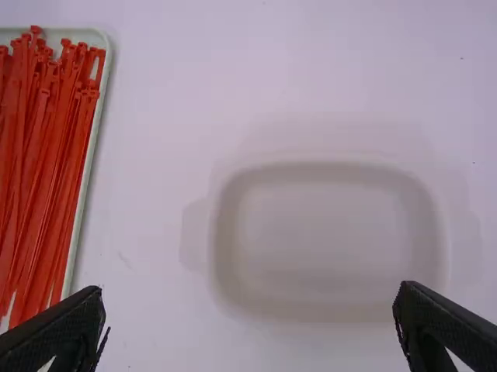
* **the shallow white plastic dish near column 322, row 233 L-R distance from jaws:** right 6.7 centimetres
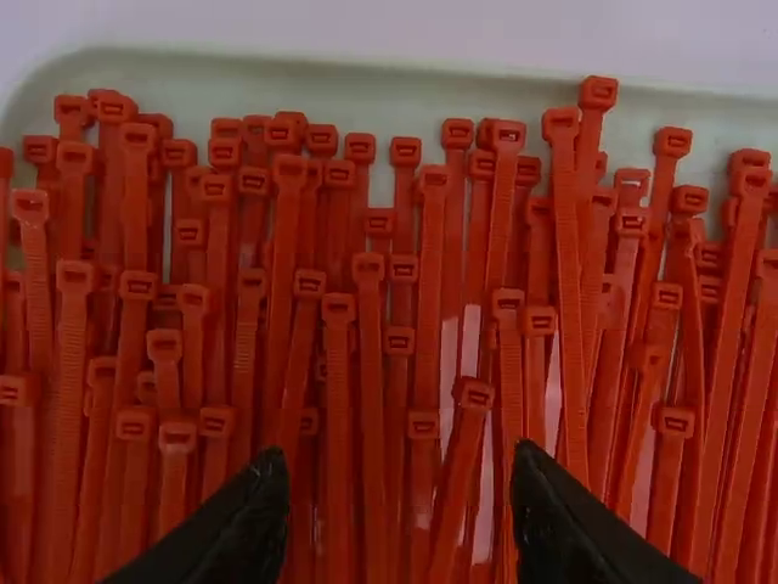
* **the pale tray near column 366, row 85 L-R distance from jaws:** left 1.1 centimetres
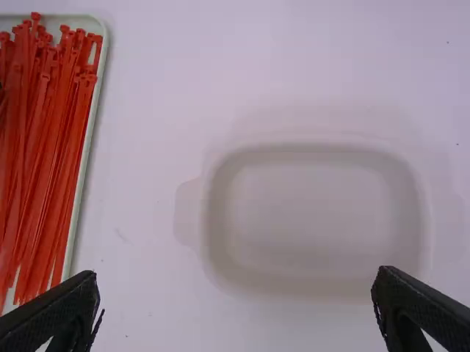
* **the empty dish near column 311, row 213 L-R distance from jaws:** right 7.3 centimetres
